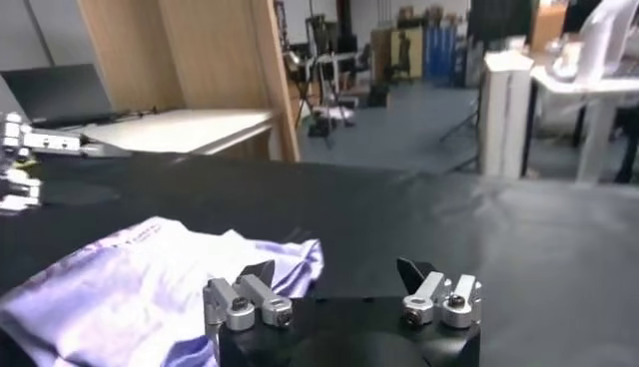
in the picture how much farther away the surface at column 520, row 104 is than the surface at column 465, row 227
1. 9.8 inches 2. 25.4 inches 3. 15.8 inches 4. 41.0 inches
2
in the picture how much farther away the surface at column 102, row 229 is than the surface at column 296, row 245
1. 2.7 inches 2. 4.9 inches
2
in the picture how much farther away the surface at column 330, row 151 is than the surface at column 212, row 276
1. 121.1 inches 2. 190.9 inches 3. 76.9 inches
1
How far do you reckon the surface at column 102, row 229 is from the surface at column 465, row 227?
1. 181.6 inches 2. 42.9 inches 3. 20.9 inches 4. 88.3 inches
3
